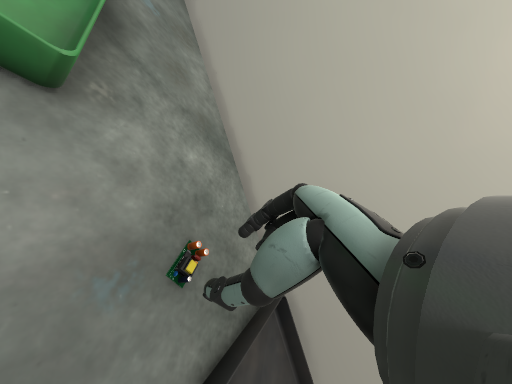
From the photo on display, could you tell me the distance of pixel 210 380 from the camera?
17.0 centimetres

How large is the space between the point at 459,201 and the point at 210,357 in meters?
0.331

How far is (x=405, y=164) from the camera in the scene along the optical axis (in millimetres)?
238

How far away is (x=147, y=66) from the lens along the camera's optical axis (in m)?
0.239

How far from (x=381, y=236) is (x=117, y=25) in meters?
0.340

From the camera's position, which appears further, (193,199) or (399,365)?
(193,199)

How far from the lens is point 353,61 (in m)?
0.258

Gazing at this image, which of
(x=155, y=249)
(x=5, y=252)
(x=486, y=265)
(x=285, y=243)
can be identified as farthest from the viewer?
(x=155, y=249)

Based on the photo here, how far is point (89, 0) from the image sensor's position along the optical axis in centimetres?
19.6

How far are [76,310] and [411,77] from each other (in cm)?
40.2

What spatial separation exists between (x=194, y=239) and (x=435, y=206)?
30.0 centimetres

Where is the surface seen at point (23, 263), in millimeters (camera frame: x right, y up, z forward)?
(-140, -43, 110)

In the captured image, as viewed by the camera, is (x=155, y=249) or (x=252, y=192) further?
(x=252, y=192)

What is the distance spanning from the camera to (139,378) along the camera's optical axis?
0.450 ft

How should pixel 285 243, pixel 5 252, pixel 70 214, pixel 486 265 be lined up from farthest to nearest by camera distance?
pixel 70 214 > pixel 5 252 > pixel 285 243 > pixel 486 265

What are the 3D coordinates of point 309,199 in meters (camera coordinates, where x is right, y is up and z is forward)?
(0.028, -0.004, 0.094)

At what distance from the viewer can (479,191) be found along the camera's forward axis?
0.208 meters

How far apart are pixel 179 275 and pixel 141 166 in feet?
0.391

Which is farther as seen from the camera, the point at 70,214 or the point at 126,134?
the point at 126,134

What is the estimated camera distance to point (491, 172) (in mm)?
203

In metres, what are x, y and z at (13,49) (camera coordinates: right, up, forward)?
(-0.155, 0.091, 0.117)

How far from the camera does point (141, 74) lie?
22.7 centimetres

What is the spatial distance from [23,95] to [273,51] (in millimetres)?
320
